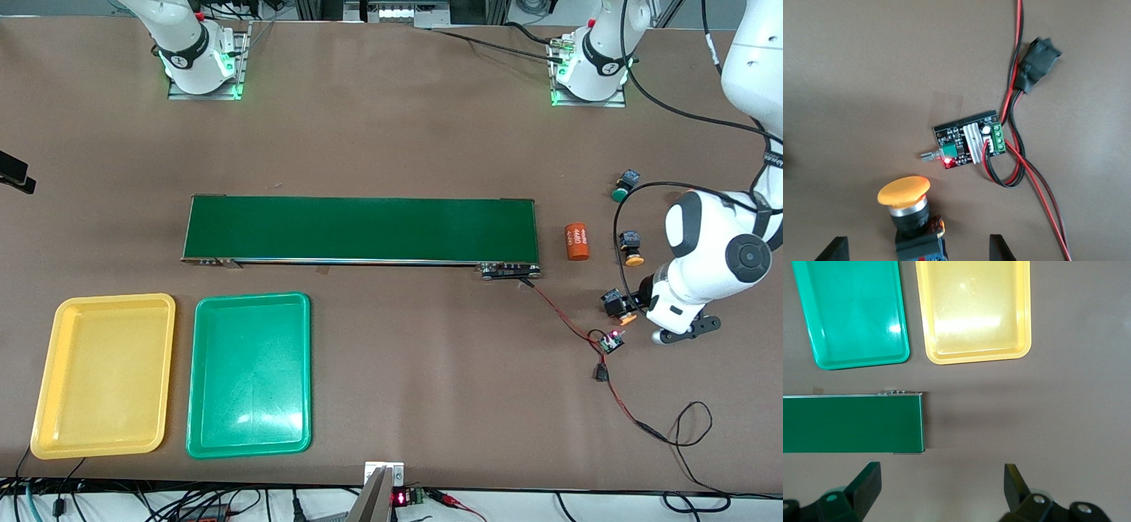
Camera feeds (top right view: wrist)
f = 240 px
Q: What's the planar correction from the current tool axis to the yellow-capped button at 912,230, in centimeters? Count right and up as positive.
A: -0.7, +0.3
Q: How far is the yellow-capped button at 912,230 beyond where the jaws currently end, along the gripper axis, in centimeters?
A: 1.0
